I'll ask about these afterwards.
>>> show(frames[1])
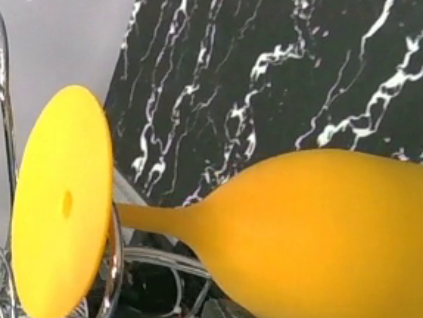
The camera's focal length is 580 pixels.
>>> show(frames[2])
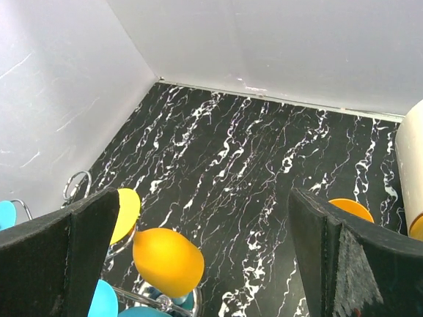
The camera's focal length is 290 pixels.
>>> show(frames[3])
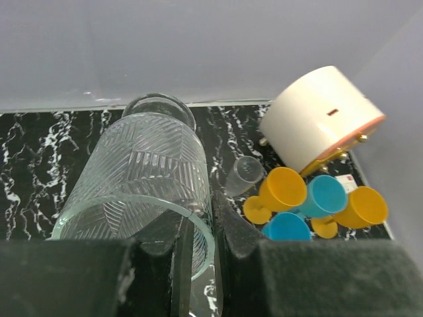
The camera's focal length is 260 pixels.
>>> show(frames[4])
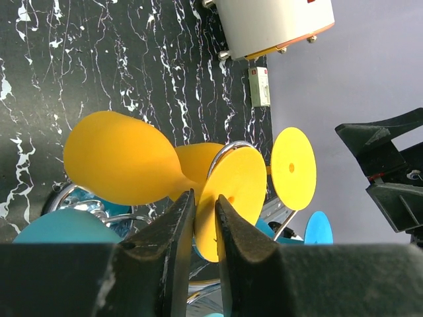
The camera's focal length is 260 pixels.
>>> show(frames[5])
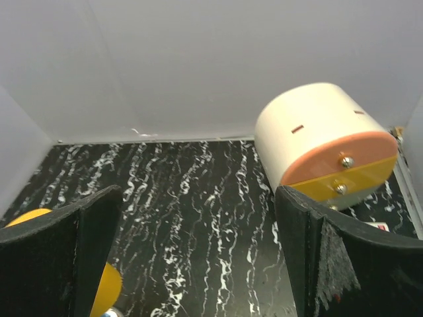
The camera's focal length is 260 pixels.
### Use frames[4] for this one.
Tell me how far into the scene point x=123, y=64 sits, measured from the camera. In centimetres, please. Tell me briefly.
46.7 cm or so.

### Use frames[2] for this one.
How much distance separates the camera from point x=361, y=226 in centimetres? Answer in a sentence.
The depth is 9.1 cm.

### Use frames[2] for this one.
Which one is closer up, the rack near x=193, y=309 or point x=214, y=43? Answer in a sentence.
The nearer one is the rack near x=193, y=309.

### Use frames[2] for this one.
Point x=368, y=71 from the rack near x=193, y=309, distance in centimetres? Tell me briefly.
Just about 60.4 cm.

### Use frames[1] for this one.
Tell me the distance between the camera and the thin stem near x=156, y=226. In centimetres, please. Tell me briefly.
Roughly 20.1 cm.

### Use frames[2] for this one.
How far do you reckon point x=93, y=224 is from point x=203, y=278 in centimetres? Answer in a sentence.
I get 52.1 cm.

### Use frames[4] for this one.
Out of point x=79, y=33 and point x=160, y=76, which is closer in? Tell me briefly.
Going with point x=79, y=33.

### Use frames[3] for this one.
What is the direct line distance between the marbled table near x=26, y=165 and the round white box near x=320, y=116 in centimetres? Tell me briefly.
Best guess: 66.9 cm.

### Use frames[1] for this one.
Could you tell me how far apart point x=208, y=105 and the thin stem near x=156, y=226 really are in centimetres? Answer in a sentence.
They're about 44.5 cm apart.

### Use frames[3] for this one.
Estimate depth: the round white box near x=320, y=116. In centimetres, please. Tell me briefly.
54.0 cm or so.

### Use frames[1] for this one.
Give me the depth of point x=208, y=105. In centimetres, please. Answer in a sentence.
I'd say 63.9 cm.

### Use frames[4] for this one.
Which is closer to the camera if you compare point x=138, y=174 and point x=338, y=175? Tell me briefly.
Going with point x=138, y=174.

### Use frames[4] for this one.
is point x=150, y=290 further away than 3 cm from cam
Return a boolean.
true

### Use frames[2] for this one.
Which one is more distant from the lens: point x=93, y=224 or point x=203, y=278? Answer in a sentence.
It would be point x=203, y=278.

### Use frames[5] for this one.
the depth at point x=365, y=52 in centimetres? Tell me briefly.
Roughly 58.9 cm from the viewpoint.

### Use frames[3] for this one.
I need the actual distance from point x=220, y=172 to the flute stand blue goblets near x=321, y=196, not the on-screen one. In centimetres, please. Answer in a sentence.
They're about 25.6 cm apart.

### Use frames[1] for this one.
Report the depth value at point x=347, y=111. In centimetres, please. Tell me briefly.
Roughly 50.7 cm.

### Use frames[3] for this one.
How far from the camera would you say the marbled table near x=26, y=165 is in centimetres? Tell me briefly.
Looks like 59.7 cm.

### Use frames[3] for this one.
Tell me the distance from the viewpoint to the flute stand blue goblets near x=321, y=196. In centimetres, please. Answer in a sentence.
The depth is 56.5 cm.

